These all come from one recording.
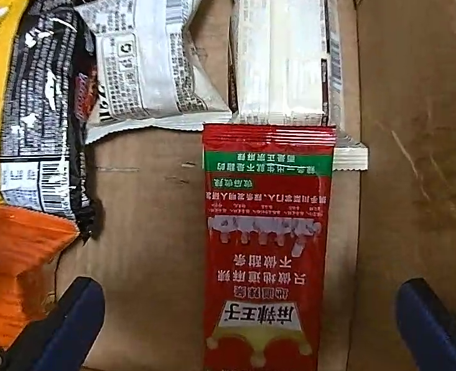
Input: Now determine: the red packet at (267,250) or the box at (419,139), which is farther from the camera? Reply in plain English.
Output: Of the two, the red packet at (267,250) and the box at (419,139), the farther is the red packet.
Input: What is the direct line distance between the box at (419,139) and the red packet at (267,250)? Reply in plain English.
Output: The straight-line distance between the box at (419,139) and the red packet at (267,250) is 8.3 cm.
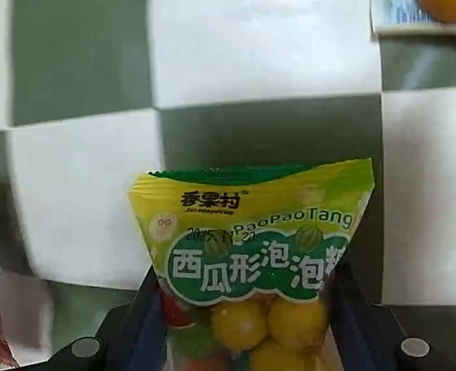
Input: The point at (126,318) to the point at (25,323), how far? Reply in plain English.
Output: Straight-line distance, the point at (126,318) to the point at (25,323): 12.9 cm.
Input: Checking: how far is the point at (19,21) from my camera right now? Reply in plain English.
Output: From where the picture was taken, the point at (19,21) is about 14.7 cm away.
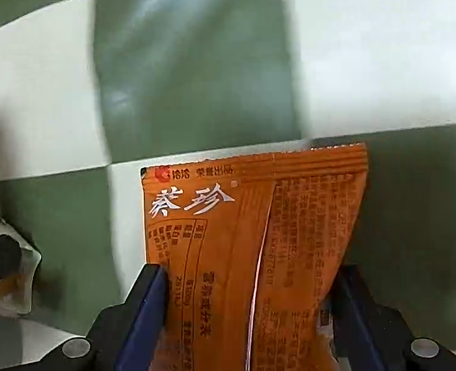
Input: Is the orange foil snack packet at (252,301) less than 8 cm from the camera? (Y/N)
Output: N
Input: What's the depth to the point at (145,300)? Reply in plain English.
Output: The camera is separated from the point at (145,300) by 9.6 cm.
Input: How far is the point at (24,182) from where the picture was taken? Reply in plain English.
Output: As far as I can tell, the point at (24,182) is 16.0 cm from the camera.
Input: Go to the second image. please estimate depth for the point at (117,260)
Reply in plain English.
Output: From the lens, the point at (117,260) is about 15.4 cm away.
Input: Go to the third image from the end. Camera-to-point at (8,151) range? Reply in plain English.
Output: The point at (8,151) lies at roughly 18.1 cm from the camera.
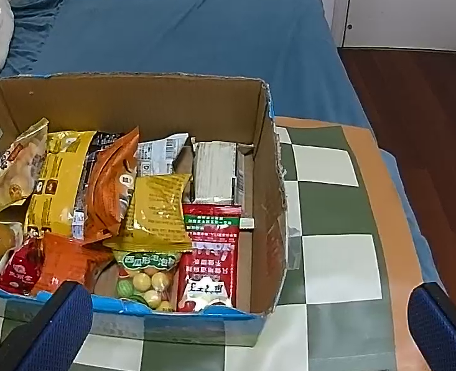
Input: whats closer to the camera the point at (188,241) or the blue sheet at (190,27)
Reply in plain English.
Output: Between the point at (188,241) and the blue sheet at (190,27), the lens is nearest to the point at (188,241).
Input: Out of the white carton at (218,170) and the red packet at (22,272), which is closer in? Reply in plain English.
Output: Looking at the white carton at (218,170) and the red packet at (22,272), what sits nearer the lens is the red packet.
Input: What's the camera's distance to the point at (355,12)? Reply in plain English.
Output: As far as I can tell, the point at (355,12) is 176.6 cm from the camera.
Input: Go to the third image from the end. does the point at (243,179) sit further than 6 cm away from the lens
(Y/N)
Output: Y
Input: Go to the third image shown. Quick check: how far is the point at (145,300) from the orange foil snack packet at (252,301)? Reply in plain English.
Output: As the crow flies, the point at (145,300) to the orange foil snack packet at (252,301) is 2.8 cm.
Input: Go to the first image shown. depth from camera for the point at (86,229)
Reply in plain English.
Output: In camera coordinates, the point at (86,229) has a depth of 19.1 cm.
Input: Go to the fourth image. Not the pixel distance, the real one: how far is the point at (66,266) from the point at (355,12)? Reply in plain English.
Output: The estimated distance from the point at (355,12) to the point at (66,266) is 191.4 cm.
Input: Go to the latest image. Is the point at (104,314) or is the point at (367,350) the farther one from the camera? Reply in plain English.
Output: When the point at (104,314) and the point at (367,350) are compared by camera distance, the farther is the point at (367,350).
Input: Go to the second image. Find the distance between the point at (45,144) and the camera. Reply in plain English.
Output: From the lens, the point at (45,144) is about 15.4 cm away.
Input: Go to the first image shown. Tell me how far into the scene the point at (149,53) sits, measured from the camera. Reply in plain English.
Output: The picture puts the point at (149,53) at a depth of 17.1 cm.
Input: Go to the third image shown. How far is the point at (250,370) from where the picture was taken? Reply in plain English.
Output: The depth at the point at (250,370) is 9.6 cm.
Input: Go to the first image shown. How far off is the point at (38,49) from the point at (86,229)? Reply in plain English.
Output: The direct distance between the point at (86,229) and the point at (38,49) works out to 10.1 cm.
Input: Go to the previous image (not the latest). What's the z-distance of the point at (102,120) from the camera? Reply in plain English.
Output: In camera coordinates, the point at (102,120) has a depth of 14.1 cm.
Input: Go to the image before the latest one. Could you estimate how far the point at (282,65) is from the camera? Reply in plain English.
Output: The point at (282,65) appears at a camera distance of 11.7 cm.
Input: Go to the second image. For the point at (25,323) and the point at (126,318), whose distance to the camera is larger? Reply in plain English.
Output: Checking the point at (25,323) against the point at (126,318), the farther from the camera turns out to be the point at (25,323).
